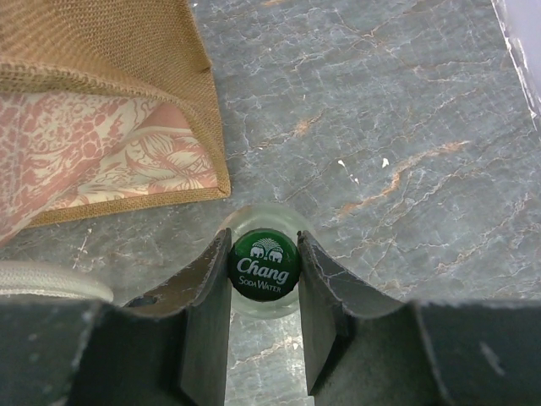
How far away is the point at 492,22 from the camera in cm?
40.3

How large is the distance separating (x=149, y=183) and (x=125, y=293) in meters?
0.103

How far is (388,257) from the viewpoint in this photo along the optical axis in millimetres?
322

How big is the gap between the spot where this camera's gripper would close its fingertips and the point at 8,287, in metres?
0.122

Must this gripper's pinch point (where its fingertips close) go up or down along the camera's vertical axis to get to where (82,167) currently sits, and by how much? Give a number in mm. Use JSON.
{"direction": "up", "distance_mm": 36}

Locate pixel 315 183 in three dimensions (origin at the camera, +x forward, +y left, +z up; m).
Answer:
(0.338, -0.046, 0.021)

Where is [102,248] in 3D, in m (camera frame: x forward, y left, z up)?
(0.311, 0.159, -0.042)

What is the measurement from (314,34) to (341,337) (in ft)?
1.358

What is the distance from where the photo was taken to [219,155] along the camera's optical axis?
27.2 cm

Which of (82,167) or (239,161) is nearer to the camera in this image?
(82,167)

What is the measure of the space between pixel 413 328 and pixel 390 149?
345 mm

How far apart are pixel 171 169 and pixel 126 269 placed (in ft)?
0.355

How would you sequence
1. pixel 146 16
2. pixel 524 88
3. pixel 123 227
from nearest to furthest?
pixel 146 16 < pixel 123 227 < pixel 524 88

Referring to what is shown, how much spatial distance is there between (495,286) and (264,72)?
0.326 m

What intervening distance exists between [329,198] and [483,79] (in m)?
0.240

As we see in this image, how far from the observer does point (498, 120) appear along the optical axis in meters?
0.368

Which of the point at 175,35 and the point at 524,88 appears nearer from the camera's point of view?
the point at 175,35

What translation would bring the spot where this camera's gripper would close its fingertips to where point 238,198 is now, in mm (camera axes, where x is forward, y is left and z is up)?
(180, 30, 23)

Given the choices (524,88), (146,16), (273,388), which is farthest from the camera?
(524,88)

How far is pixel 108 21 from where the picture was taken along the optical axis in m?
0.191

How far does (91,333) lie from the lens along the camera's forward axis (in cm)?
3.2

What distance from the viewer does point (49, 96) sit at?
123mm

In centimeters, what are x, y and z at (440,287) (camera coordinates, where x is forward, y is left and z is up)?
(31.8, -16.5, -8.0)

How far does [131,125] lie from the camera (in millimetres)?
182

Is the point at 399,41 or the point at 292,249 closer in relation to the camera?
the point at 292,249

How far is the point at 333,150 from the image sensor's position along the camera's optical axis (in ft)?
1.142

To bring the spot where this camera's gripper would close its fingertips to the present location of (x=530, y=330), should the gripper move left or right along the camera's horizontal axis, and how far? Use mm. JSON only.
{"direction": "right", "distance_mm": 29}
